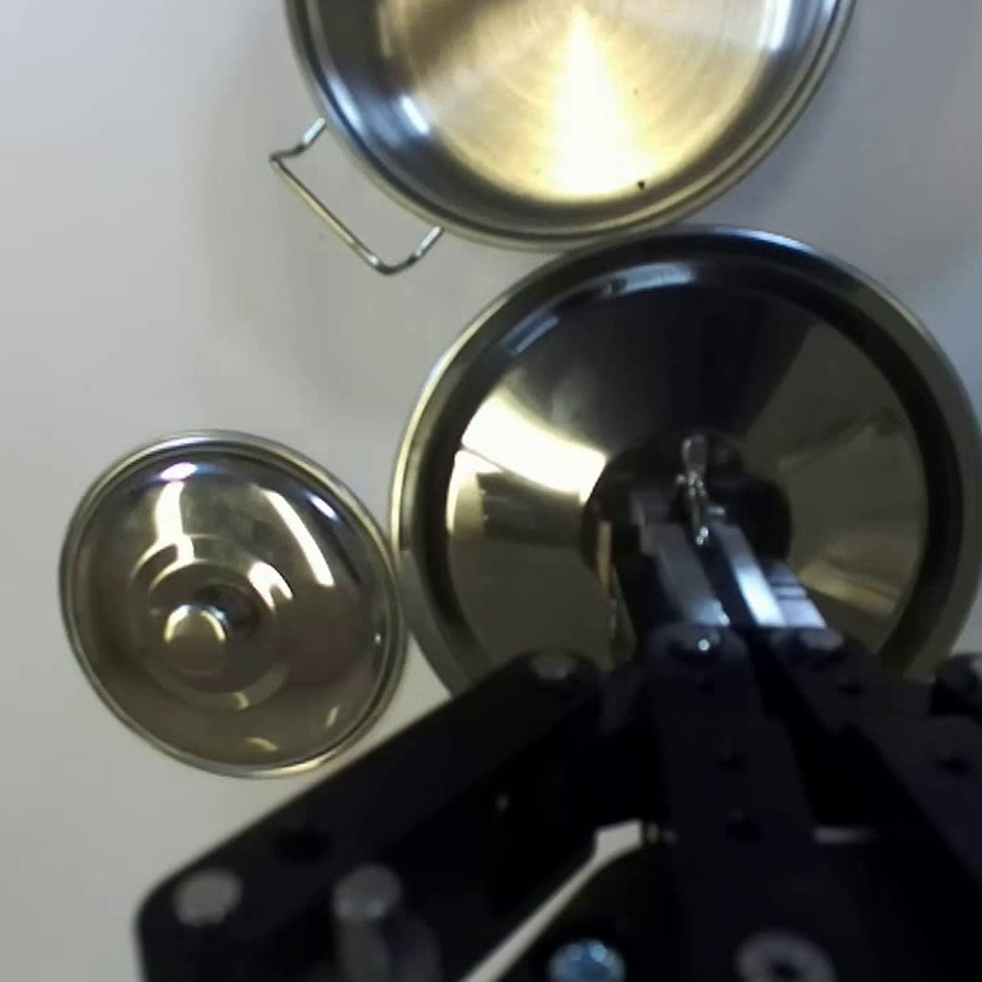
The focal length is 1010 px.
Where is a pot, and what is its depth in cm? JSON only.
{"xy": [575, 111], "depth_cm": 21.0}
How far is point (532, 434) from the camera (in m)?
0.179
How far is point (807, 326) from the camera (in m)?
0.174
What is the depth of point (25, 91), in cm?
23.4
